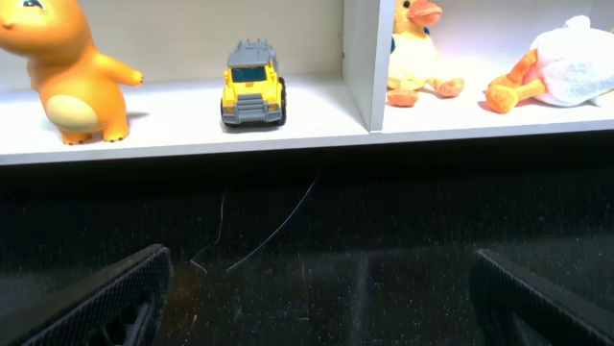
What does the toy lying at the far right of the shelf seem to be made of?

It seems to be made of soft, plush fabric.

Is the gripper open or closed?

The gripper is open.

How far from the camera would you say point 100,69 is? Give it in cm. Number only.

28.3

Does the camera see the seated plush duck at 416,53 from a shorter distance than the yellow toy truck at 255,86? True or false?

false

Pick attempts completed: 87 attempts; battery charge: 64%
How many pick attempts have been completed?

87 attempts have been completed.

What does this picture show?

A white shelf holds an orange figure, a yellow toy truck and two plush toys above a dark, speckled surface, with gripper fingers in the lower corners.

